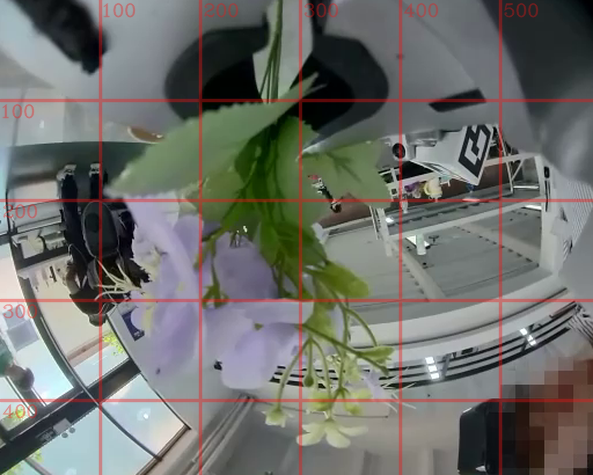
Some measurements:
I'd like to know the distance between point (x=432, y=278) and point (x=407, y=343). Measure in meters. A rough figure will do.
1.4m

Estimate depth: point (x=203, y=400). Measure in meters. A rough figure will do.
2.4m

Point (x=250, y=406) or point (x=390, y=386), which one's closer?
Point (x=390, y=386)

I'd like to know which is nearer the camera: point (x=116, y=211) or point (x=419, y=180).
Point (x=419, y=180)

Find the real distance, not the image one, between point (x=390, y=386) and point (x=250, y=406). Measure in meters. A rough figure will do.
3.1m

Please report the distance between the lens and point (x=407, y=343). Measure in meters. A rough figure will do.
1.5m

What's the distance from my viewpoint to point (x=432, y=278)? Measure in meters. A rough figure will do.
2.4m

